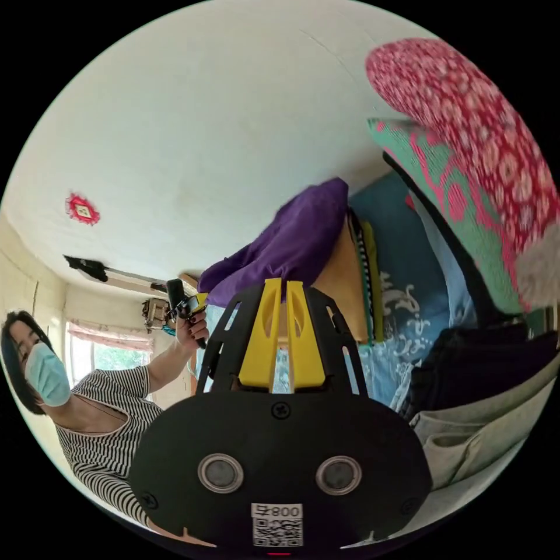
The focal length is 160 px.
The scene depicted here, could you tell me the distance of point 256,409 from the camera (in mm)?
44

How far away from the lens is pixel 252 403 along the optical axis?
4.6 centimetres

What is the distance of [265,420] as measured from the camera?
0.135ft

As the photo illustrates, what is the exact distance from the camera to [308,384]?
0.06 metres

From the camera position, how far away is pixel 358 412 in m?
0.04

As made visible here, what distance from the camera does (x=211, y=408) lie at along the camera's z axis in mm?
43

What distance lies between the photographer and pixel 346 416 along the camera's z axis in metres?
0.04

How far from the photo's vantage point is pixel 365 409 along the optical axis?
4.2cm

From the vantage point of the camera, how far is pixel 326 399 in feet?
0.15
